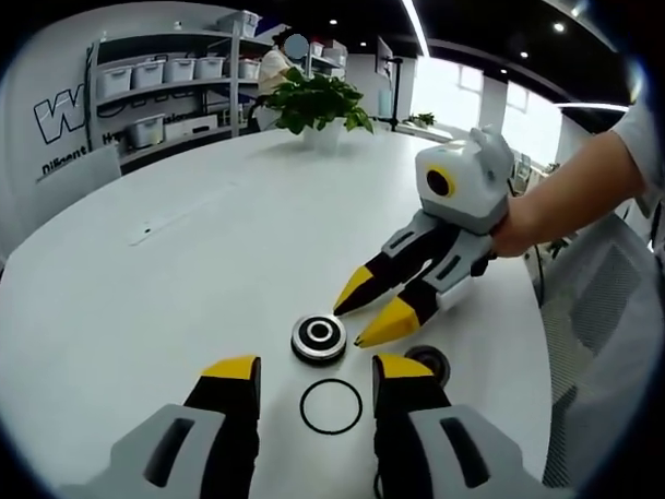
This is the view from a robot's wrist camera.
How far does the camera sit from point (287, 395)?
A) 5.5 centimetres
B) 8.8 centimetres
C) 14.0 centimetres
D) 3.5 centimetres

C

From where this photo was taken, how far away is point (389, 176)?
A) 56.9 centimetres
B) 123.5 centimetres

A

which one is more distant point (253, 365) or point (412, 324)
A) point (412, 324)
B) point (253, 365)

A

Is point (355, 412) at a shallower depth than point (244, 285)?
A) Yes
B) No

A

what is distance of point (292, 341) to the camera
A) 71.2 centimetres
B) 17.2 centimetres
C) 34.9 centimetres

B

